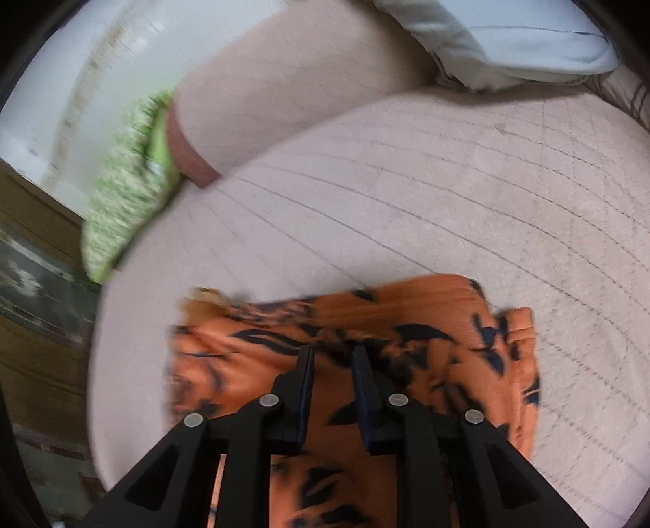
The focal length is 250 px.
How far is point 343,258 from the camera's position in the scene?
204 mm

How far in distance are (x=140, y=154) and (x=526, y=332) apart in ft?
2.18

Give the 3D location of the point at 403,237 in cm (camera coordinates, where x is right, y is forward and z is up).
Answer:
(5.9, 18.5, 3.7)

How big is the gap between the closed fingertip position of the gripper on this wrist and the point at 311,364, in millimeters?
29

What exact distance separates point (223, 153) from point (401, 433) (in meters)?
0.48

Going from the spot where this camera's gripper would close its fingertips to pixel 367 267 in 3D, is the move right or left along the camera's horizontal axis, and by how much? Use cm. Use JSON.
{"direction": "right", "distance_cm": 2.9}

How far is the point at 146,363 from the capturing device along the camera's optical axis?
297 millimetres

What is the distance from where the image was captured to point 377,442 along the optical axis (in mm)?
63

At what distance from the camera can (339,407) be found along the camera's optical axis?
109 mm

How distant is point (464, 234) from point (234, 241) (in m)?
0.26

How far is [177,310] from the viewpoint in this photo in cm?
30.2

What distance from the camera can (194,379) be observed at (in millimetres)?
137

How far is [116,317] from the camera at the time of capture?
0.45m

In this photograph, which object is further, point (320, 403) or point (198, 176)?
point (198, 176)

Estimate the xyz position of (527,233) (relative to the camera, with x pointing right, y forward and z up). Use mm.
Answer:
(145, 135, 37)

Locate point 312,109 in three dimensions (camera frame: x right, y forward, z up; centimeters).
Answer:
(-2.4, 32.3, 27.5)

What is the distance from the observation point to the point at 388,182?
217 mm

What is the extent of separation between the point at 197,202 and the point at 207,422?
19.15 inches

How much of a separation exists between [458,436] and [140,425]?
410 millimetres

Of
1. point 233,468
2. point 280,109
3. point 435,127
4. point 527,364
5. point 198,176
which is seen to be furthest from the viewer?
point 198,176

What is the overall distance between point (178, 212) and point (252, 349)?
47.9 centimetres

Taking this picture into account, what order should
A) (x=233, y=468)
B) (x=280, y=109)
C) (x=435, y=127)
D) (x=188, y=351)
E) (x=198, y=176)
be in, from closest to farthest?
(x=233, y=468) < (x=188, y=351) < (x=435, y=127) < (x=280, y=109) < (x=198, y=176)

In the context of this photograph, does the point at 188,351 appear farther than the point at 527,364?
Yes

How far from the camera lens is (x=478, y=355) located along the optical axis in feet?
0.35

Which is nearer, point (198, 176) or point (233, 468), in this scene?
point (233, 468)

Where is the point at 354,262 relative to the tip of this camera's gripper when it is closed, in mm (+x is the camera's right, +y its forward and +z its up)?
(20, 69, 54)

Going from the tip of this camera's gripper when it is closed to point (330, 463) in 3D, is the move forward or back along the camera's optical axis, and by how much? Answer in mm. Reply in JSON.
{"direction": "back", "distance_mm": 36}
